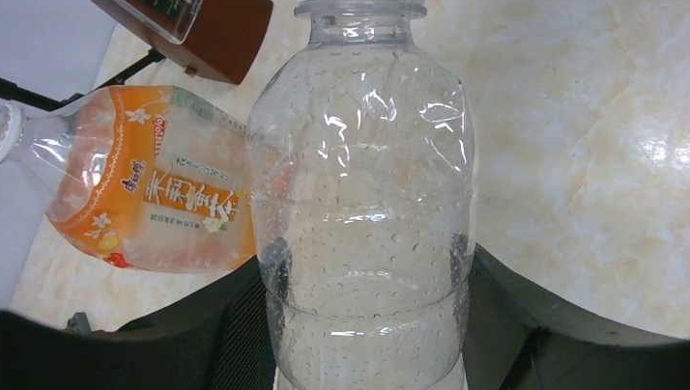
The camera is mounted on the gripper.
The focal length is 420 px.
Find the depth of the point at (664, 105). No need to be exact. 8 inches.
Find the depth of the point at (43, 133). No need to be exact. 9 inches.
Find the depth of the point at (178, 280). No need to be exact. 16 inches.
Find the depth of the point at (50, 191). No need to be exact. 9 inches.
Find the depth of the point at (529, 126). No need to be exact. 10 inches.
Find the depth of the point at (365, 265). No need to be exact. 4 inches.
